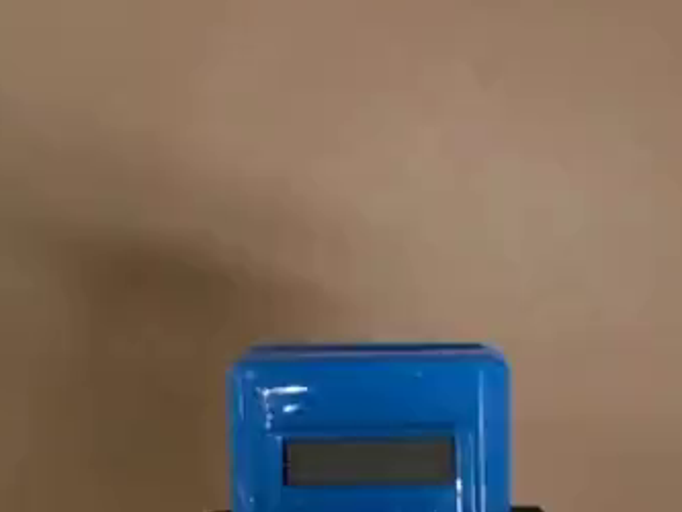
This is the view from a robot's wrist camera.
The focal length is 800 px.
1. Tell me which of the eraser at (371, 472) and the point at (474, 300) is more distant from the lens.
The point at (474, 300) is deeper.
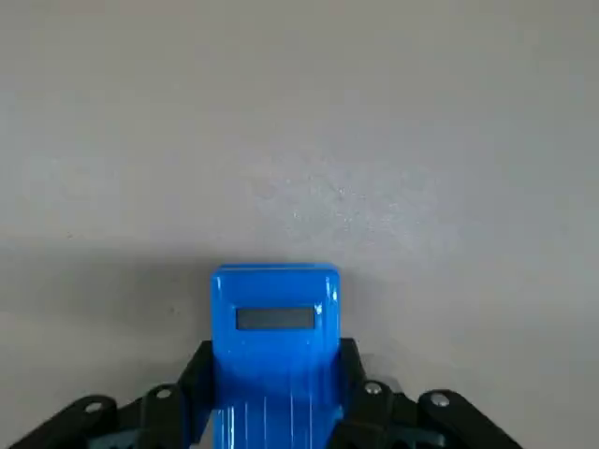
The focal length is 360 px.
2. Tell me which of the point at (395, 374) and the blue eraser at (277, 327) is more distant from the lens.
The point at (395, 374) is deeper.
